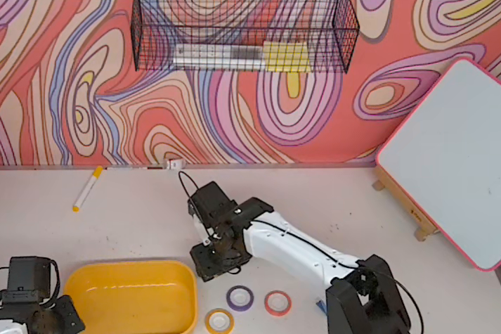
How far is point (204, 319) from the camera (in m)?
0.974
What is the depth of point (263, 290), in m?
1.008
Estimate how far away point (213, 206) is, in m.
0.858
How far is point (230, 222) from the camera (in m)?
0.785
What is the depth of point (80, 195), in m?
1.165
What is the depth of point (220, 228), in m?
0.791
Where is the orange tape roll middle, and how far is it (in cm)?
(219, 321), 97.2 cm
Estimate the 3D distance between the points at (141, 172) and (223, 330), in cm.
45.7
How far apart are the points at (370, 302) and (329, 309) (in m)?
0.091
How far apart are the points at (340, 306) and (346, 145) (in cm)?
68.6
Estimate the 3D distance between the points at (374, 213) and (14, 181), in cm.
83.9
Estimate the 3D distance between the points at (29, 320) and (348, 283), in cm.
40.1
